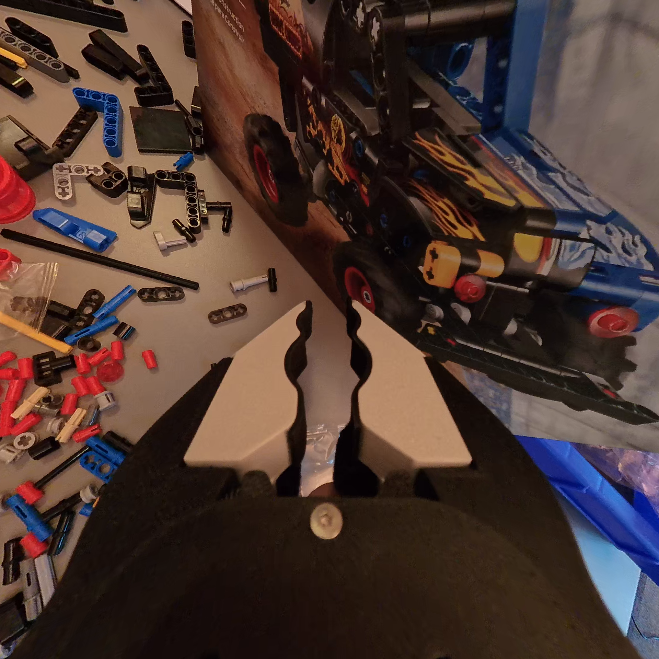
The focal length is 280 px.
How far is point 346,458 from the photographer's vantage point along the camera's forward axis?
0.175 metres

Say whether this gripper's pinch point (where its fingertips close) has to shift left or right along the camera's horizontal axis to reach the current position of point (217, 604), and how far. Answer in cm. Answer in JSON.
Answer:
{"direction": "left", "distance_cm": 1.7}

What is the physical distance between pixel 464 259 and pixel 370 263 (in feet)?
0.162

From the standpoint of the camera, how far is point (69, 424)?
5.22 inches

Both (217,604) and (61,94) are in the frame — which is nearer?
(217,604)

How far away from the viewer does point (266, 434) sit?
68 mm

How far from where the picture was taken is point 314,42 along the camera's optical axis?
0.094m

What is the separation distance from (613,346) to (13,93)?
31.8 cm

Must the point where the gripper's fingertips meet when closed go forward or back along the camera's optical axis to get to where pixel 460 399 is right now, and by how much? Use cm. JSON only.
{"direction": "back", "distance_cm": 7.4}

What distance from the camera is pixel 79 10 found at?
17.8 cm

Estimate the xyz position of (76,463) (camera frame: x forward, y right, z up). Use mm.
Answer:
(134, -123, -65)

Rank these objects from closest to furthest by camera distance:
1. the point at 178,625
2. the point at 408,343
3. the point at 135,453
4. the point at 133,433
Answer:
the point at 178,625
the point at 135,453
the point at 408,343
the point at 133,433

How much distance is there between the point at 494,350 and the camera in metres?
0.123

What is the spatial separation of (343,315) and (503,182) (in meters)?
0.132

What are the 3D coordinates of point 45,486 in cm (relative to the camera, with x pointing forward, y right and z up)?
(12.9, -13.2, -7.3)

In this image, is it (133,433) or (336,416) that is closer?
(133,433)

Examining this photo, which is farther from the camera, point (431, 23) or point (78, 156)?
point (78, 156)

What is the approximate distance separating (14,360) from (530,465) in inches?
8.36

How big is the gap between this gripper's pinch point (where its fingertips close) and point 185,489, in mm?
111

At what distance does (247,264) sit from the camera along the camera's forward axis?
18.7 cm

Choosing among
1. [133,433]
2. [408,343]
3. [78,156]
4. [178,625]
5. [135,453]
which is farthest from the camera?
[78,156]

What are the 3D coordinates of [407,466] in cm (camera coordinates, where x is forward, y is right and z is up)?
(6.4, 1.8, -3.1)

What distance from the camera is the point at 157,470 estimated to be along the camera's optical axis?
0.061 m

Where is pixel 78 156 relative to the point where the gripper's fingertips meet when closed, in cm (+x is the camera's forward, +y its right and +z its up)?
(1.4, -15.1, 8.9)

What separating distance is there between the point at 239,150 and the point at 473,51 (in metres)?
0.136

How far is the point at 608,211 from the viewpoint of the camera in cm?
6.9

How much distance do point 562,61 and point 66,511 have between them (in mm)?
233
